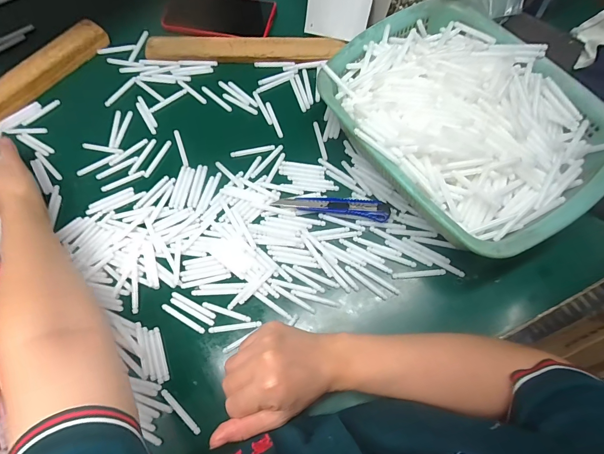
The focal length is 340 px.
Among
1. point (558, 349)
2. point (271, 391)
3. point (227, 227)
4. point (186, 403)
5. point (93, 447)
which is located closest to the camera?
point (93, 447)

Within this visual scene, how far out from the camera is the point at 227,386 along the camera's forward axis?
0.286 m

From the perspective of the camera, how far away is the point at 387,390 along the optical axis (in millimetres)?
301

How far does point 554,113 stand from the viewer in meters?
0.375

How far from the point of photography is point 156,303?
1.301ft

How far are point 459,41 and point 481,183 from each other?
0.189 metres

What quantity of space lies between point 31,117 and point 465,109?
579 millimetres

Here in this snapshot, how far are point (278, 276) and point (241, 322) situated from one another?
66 millimetres

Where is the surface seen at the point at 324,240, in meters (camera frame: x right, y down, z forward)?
(0.027, 0.017, 0.406)

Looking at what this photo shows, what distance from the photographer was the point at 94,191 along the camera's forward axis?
1.504 ft

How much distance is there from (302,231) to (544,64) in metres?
0.323

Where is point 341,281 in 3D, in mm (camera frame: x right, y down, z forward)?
(45, 63, 388)

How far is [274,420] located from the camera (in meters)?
0.277

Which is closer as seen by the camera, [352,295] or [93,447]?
[93,447]

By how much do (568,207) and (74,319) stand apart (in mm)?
450

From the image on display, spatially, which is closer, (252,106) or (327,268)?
(327,268)

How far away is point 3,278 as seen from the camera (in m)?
0.309

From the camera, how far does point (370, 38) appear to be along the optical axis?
41.2 centimetres

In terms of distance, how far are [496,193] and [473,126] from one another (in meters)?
0.072

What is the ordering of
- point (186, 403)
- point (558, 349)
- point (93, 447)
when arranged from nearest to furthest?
point (93, 447), point (186, 403), point (558, 349)

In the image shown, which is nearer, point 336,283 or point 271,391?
point 271,391

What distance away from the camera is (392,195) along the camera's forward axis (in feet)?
1.359

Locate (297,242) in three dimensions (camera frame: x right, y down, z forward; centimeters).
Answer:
(-0.5, 1.9, 40.6)
